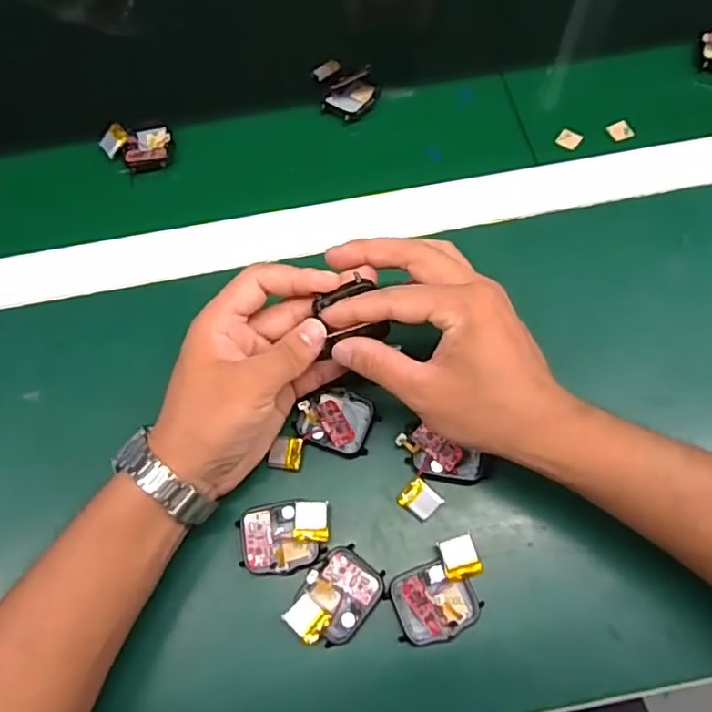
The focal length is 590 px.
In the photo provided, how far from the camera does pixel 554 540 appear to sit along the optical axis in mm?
341

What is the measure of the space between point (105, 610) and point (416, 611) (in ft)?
0.517

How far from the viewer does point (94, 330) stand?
0.399 meters

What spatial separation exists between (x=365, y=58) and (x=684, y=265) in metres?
0.803

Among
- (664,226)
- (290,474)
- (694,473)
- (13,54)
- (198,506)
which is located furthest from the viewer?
(13,54)

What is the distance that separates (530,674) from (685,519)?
120mm

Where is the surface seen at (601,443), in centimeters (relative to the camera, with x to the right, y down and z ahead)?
(11.9, 4.3, 28.8)

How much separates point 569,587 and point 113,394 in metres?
0.311

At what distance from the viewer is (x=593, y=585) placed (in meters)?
0.332

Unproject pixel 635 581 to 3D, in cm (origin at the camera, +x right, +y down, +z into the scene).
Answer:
(15.5, 12.5, 32.9)

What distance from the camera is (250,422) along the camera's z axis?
0.294 meters

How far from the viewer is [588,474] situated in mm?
288

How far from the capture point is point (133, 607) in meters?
0.303

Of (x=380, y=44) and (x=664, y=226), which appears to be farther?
(x=380, y=44)

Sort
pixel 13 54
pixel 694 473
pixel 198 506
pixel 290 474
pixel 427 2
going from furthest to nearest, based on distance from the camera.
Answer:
pixel 13 54 → pixel 427 2 → pixel 290 474 → pixel 198 506 → pixel 694 473

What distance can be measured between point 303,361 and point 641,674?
243mm

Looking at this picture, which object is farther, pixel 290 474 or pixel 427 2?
pixel 427 2

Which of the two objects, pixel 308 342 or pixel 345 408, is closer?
pixel 308 342

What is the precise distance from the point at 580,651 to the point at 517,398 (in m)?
0.148

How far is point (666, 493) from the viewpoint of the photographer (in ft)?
0.921

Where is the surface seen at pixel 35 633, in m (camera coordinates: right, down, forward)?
(-0.148, 0.128, 0.275)

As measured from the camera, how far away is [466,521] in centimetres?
34.5

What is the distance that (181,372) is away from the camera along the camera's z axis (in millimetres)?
305
